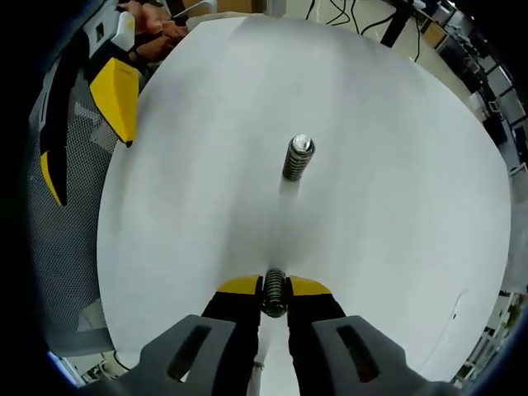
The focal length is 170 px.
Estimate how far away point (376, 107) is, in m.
0.158
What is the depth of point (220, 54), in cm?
17.2
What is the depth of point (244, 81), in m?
0.163
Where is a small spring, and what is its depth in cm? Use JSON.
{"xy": [301, 148], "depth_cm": 9.2}
